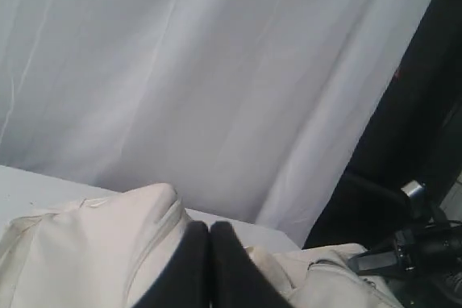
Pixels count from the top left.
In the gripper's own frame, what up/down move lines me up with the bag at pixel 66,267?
Shift 170 mm down.
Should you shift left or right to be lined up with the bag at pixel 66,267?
Looks like left.
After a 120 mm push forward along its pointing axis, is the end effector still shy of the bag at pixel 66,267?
Yes
